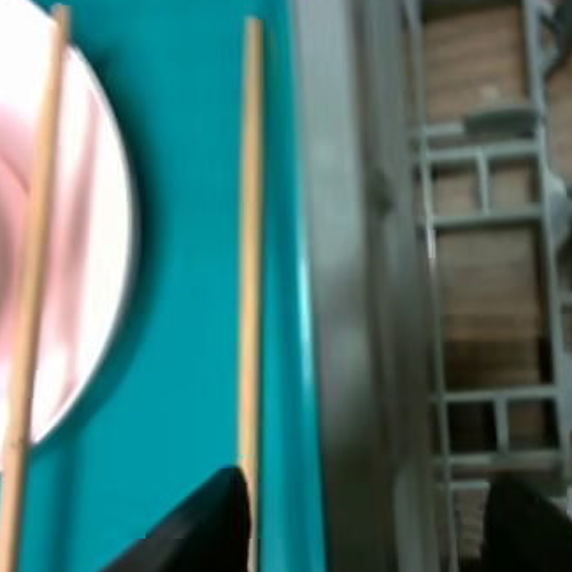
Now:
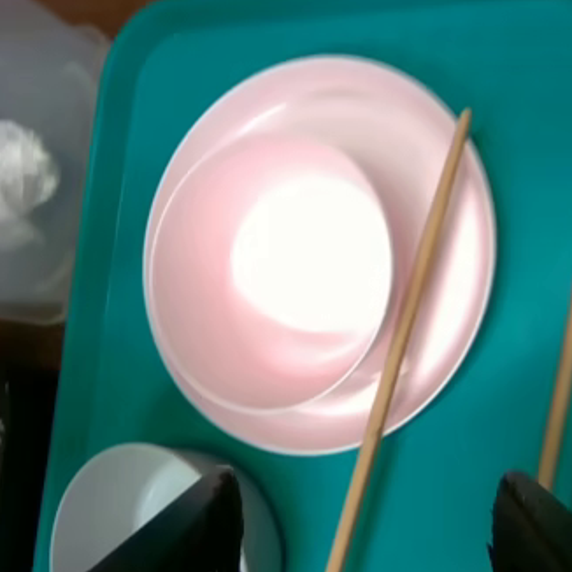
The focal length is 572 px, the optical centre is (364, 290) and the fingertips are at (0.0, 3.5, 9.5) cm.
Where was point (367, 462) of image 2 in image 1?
[14, 484]
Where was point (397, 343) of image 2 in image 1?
[24, 321]
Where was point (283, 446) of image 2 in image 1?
out of view
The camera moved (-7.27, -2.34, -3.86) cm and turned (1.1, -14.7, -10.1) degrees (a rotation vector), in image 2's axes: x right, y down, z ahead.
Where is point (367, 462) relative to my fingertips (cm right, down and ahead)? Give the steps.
Match in image 1: (14, 484)
Lens distortion: small
Corrected for the turn = (14, 484) rotated by (-1.1, 14.7, 10.1) degrees = (165, 428)
Disparity in x = 165 - 367 = -202 px
Pixels from centre = 165 - 364 = -199 px
Depth = (focal length * move right - pixels from centre * move ahead) / disparity = (572 * (-7.27) - (-199) * (-3.86)) / (-202) = (-4158.44 - 768.14) / (-202) = -4926.58 / (-202) = 24.4 cm
Right of the camera = (x - centre x) * depth / focal length = (367 - 364) * 24.4 / 572 = 0.1 cm
Down from the camera = (y - centre y) * depth / focal length = (462 - 290) * 24.4 / 572 = 7.3 cm
Offset = (right, down, depth) - fingertips = (0.1, 7.3, 24.4) - (0.0, 3.5, 9.5) = (0.1, 3.8, 14.9) cm
Would closing now pinch that exact spot? no
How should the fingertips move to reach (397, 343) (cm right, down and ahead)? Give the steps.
Match in image 1: (24, 321)
Lens distortion: small
Corrected for the turn = (24, 321) rotated by (-1.1, 14.7, 10.1) degrees = (198, 286)
Disparity in x = 198 - 397 = -199 px
Pixels from centre = 198 - 364 = -166 px
Depth = (focal length * move right - pixels from centre * move ahead) / disparity = (572 * (-7.27) - (-166) * (-3.86)) / (-199) = (-4158.44 - 640.76) / (-199) = -4799.2 / (-199) = 24.1 cm
Right of the camera = (x - centre x) * depth / focal length = (397 - 364) * 24.1 / 572 = 1.4 cm
Down from the camera = (y - centre y) * depth / focal length = (343 - 290) * 24.1 / 572 = 2.2 cm
Offset = (right, down, depth) - fingertips = (1.4, 2.2, 24.1) - (0.0, 3.5, 9.5) = (1.4, -1.3, 14.6) cm
Would closing now pinch that exact spot? no
